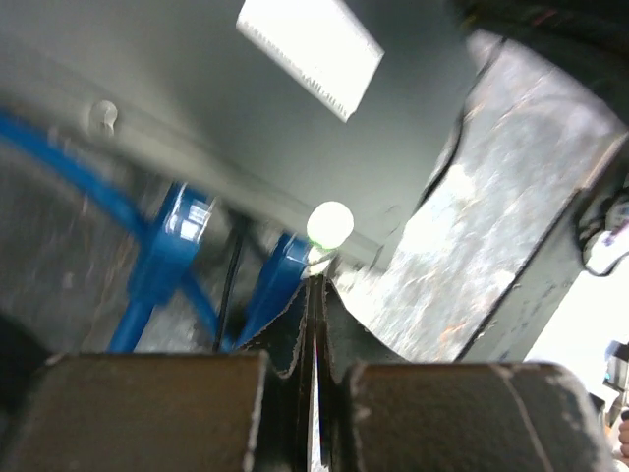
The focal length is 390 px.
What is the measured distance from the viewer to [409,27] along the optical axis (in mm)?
122

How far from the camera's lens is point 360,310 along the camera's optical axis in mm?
203

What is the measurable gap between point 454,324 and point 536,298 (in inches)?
5.11

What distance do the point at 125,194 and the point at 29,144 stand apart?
26mm

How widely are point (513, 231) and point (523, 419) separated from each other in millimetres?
286

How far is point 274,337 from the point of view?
88mm

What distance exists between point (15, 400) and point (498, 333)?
32.9cm

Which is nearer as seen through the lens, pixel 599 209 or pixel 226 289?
pixel 226 289

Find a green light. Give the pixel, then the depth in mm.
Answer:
(329, 224), 134 mm

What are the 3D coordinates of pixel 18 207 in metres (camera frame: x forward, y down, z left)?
(0.100, -0.008, 0.079)

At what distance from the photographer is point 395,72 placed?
0.405ft

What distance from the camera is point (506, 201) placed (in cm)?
26.3

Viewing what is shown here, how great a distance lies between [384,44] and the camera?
0.384 ft

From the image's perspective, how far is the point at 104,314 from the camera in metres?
0.123

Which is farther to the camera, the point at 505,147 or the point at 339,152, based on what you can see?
the point at 505,147

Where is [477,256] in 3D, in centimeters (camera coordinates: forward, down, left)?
(26.3, 1.3, -10.8)

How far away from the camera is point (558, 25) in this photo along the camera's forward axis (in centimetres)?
12.5

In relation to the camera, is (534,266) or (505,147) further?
(534,266)
